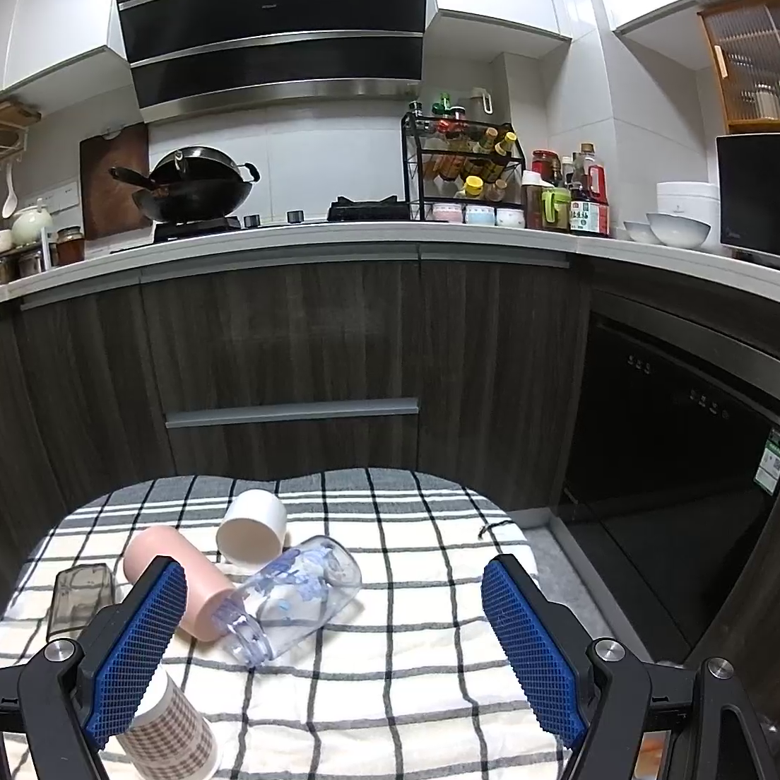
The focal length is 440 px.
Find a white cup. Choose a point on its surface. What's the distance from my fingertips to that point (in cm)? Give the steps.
Where the fingertips would meet: at (338, 564), depth ≈ 12.9 cm
White cup: at (250, 534), depth ≈ 41.8 cm
Ahead = object depth - fingertip depth = 41.8 - 12.9 = 28.9 cm
Right of the fingertips ≈ -8.4 cm
Down from the fingertips ≈ 5.2 cm
Total distance = √(ahead² + right² + down²) = √(28.9² + (-8.4)² + 5.2²) = 30.5 cm
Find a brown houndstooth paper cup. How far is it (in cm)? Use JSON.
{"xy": [168, 742], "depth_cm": 20.7}
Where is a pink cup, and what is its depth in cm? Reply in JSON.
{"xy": [207, 585], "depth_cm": 34.1}
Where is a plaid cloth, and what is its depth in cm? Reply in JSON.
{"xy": [388, 748], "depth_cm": 25.4}
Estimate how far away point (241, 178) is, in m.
0.943
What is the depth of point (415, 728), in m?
0.267
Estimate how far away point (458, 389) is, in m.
0.963
